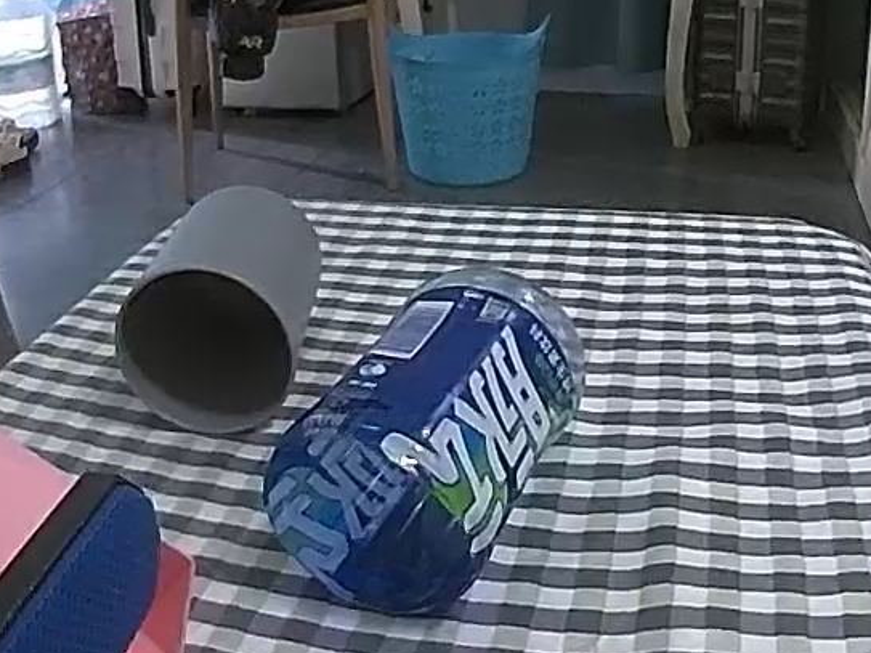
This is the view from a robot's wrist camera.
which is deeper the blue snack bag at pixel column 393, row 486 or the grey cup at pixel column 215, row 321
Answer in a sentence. Checking the blue snack bag at pixel column 393, row 486 against the grey cup at pixel column 215, row 321, the farther from the camera turns out to be the grey cup.
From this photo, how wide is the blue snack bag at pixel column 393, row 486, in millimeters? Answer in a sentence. For the blue snack bag at pixel column 393, row 486, the width is 61 millimetres.
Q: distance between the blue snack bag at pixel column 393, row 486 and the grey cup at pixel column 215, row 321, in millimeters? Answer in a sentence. The blue snack bag at pixel column 393, row 486 and the grey cup at pixel column 215, row 321 sit about 189 millimetres from each other.
